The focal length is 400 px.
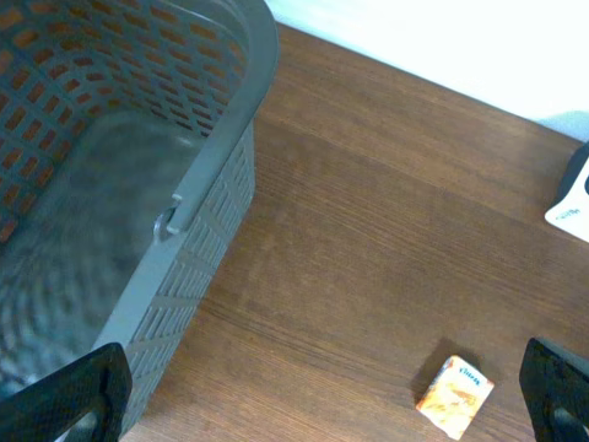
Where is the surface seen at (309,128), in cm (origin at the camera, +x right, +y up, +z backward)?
(2.3, 13.0, -56.0)

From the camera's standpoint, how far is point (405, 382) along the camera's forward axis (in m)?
0.466

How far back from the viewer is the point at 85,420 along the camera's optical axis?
8.8 cm

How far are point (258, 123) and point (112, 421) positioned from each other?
50.6cm

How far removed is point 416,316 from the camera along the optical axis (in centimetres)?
48.6

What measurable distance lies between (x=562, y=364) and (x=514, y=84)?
1.773 feet

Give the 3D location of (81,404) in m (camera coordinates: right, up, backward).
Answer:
(-0.043, -0.037, -0.083)

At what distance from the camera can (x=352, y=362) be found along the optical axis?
18.72 inches

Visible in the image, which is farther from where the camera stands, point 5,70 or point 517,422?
point 517,422

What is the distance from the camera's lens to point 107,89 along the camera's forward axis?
20.08 inches

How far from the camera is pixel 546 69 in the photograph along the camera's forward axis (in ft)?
1.530

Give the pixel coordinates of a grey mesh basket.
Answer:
(200, 184)

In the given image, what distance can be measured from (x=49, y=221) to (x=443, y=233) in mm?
496

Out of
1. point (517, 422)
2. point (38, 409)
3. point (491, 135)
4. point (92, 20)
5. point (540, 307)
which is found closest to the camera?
point (38, 409)

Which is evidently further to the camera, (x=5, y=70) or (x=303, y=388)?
(x=303, y=388)

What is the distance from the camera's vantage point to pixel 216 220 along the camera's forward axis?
35.7 cm

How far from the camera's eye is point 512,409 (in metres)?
0.451

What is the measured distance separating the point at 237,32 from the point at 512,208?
0.421 metres
